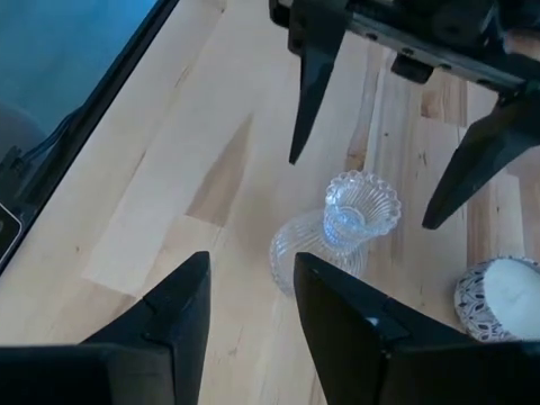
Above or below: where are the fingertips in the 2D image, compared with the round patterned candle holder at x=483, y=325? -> above
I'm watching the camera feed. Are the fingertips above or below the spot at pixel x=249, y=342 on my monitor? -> above
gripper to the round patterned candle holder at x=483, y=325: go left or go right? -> right
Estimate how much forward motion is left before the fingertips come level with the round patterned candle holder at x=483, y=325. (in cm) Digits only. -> 9.1
